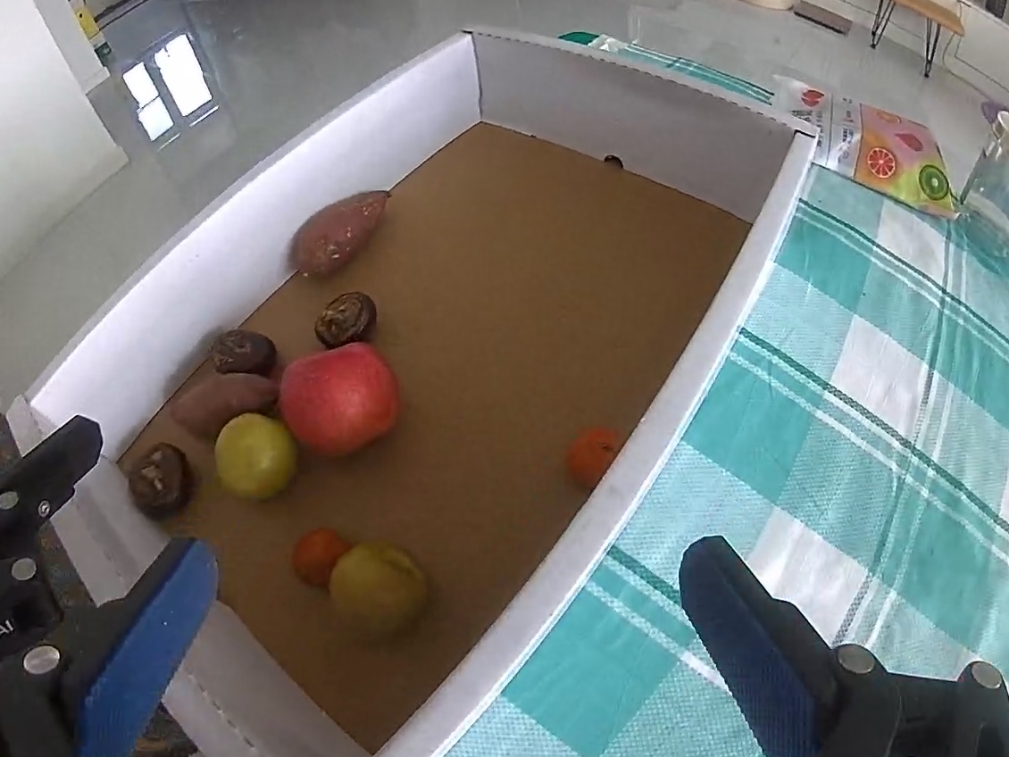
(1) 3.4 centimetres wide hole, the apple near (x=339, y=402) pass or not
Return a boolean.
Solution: false
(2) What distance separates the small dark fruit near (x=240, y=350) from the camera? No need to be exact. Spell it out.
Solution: thirty-five centimetres
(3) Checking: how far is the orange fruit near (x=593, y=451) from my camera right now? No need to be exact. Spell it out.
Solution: twenty-eight centimetres
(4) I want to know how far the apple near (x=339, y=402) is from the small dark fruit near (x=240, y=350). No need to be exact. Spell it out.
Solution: eleven centimetres
